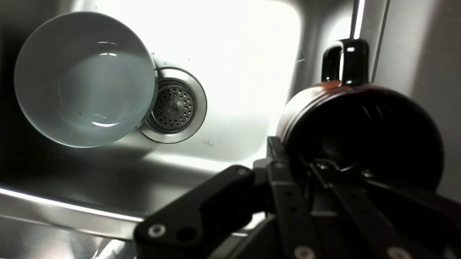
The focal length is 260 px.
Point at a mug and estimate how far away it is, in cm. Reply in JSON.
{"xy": [381, 133], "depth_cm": 17.8}
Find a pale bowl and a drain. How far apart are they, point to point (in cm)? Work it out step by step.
Pale bowl: pixel (84, 78), depth ~ 39.7 cm
Drain: pixel (174, 106), depth ~ 39.8 cm
Offset across the image ~ 14.1 cm
Depth offset = 39.8 - 39.7 = 0.1 cm
Straight-line distance = sqrt(offset across the image**2 + depth offset**2) = sqrt(14.1**2 + 0.1**2) = 14.1 cm
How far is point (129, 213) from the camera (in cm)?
26.5
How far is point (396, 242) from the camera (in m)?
0.072
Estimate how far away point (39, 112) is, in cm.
35.6
